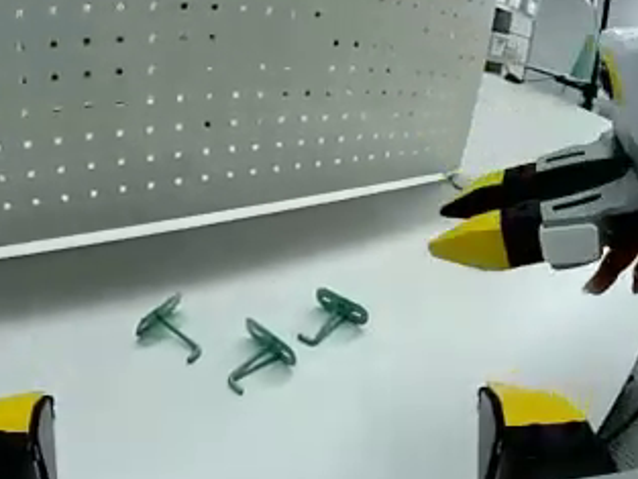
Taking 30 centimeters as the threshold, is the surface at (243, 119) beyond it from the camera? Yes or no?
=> Yes
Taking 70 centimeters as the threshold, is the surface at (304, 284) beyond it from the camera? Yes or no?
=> No
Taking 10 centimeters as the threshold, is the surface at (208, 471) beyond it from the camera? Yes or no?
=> Yes
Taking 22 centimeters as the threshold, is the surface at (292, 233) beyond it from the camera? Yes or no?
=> Yes
